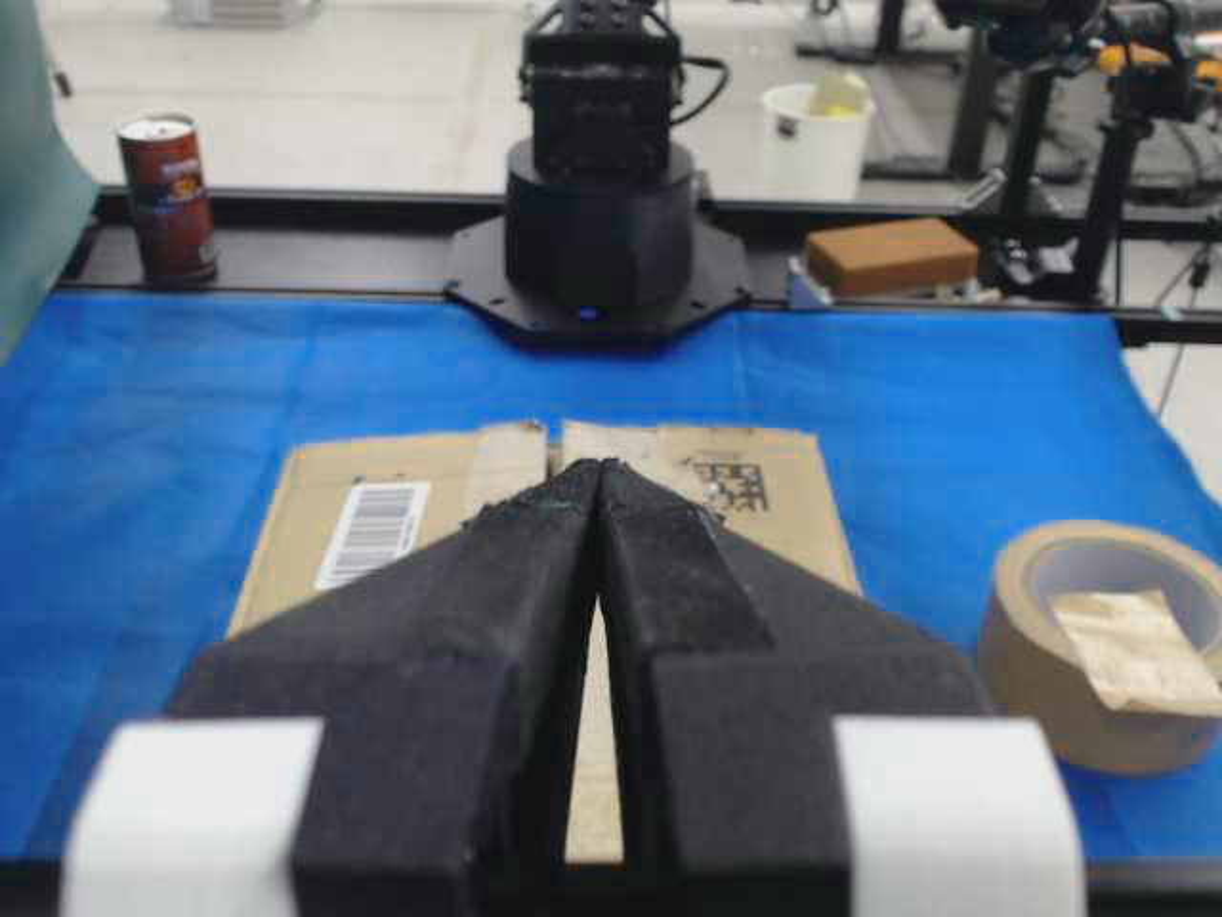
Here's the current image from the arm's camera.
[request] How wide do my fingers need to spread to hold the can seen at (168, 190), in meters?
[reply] 0.05
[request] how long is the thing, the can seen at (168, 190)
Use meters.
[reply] 0.12
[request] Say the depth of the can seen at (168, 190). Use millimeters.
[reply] 848
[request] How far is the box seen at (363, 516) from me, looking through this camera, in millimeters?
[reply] 446
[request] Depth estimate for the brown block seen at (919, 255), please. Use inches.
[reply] 34
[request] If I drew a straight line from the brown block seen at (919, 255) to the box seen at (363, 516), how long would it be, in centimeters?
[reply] 54
